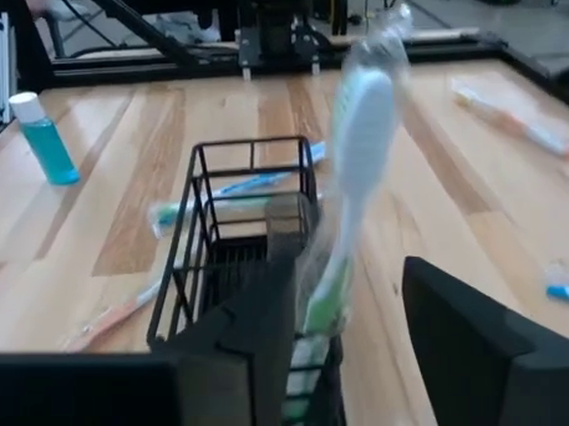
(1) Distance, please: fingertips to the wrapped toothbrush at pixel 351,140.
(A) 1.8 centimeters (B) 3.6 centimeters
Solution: (B) 3.6 centimeters
